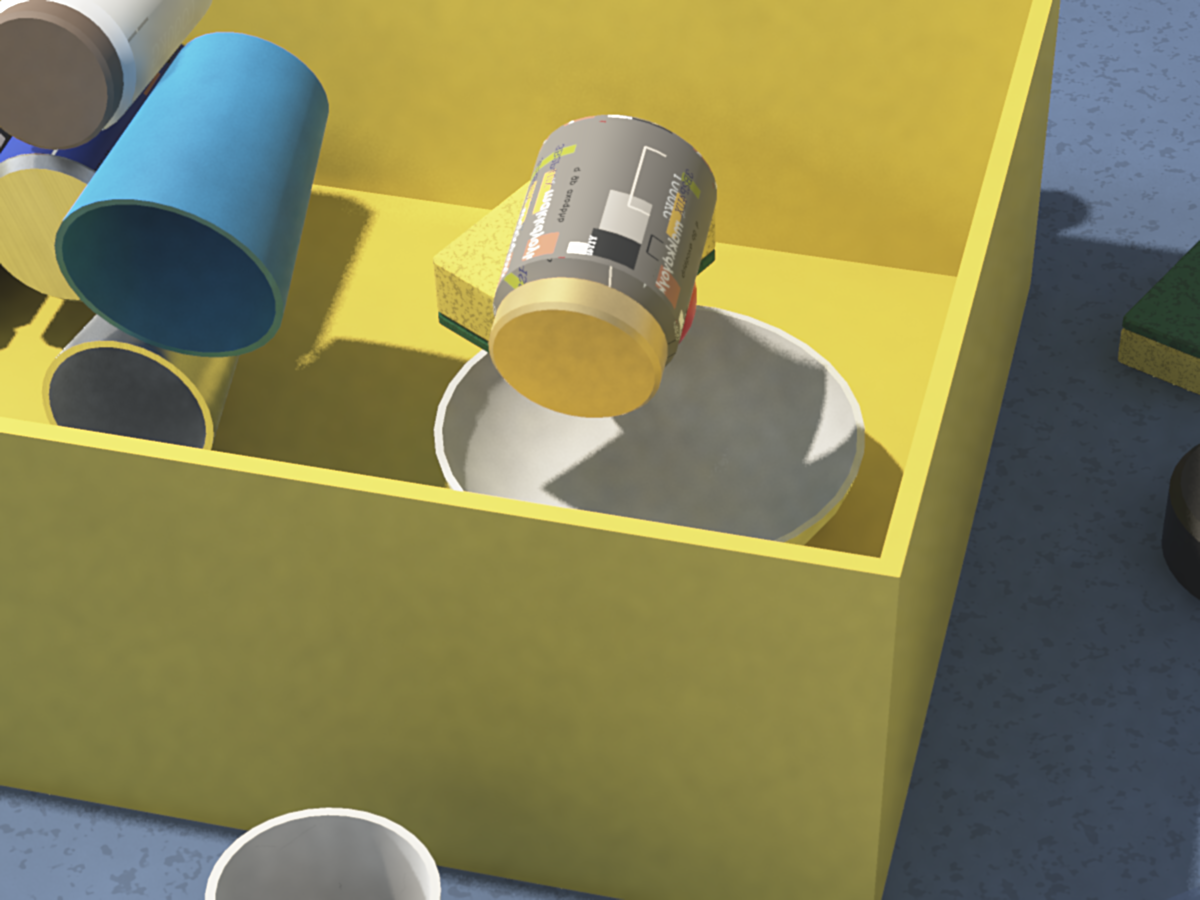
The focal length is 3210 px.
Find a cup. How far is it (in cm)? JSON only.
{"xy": [216, 172], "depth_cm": 120.0}
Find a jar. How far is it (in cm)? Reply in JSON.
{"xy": [602, 266], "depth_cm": 112.2}
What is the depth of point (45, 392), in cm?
128.1
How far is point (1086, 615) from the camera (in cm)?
124.4
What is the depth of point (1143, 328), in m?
1.35
